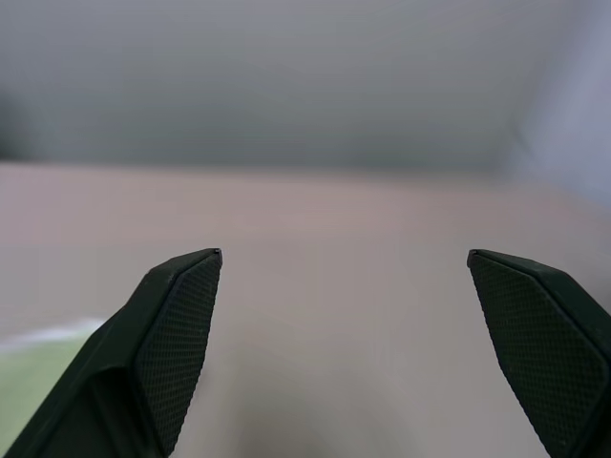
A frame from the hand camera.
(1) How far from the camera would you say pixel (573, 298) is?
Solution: That's 6.9 centimetres.
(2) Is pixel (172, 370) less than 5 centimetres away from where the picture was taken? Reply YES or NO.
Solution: NO
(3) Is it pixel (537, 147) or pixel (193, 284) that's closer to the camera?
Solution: Pixel (193, 284) is in front.
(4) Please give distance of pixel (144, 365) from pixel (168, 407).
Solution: That's roughly 1.3 centimetres.
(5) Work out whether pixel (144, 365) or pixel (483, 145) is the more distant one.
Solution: It would be pixel (483, 145).
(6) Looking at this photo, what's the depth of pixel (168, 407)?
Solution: Maybe 6.8 centimetres.
